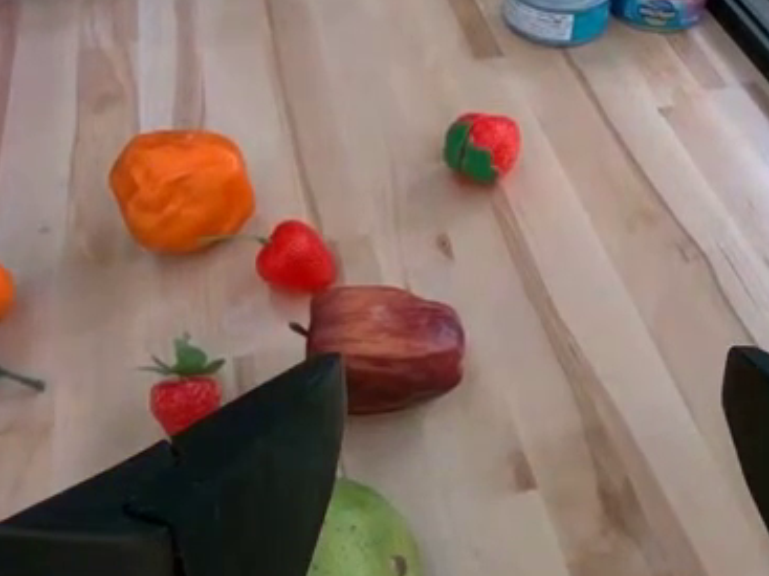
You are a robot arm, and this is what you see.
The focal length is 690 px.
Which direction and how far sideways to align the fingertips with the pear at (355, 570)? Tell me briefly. Roughly 57 mm to the left.
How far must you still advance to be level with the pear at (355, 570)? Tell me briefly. 91 mm.
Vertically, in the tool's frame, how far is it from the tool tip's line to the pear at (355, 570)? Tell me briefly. Estimate: 126 mm down.
